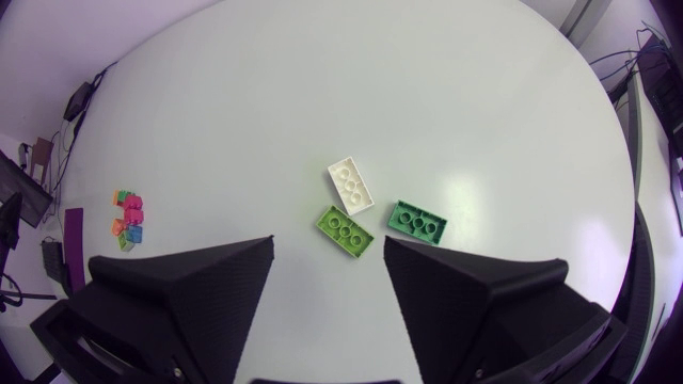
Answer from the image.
**Distance from camera: which is greater, the surface at <269, 93> or the surface at <409, 141>?**
surface at <269, 93>

**What's the distance from my viewpoint to the surface at <528, 226> in cm? Just the number.**
24.3

**Is the surface at <321, 339> located more distant from the camera compared to the surface at <162, 251>? (Y/N)**
N

**I need the depth offset of the surface at <424, 129> relative to the surface at <473, 294>, please. Give it in cm. Just the number.**
25.2

**Determine the distance from the surface at <409, 141> to the surface at <528, 226>. Give it in cm. Just the number.**
20.7

